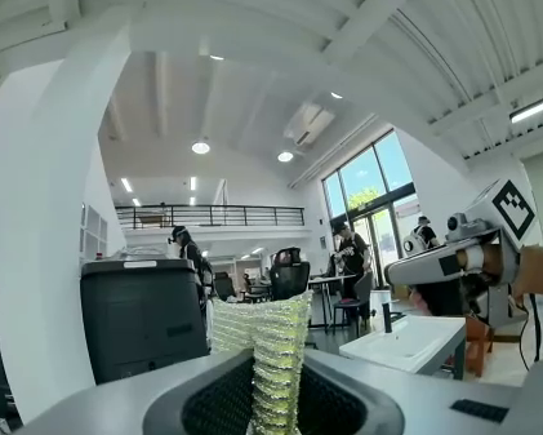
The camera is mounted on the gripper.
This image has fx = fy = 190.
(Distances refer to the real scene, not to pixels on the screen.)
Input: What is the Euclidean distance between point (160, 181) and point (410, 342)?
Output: 6.69 m
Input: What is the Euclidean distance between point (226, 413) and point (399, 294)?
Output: 4.53 m
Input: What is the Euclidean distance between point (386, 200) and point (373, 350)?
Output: 4.97 m
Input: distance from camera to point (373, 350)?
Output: 0.69 m
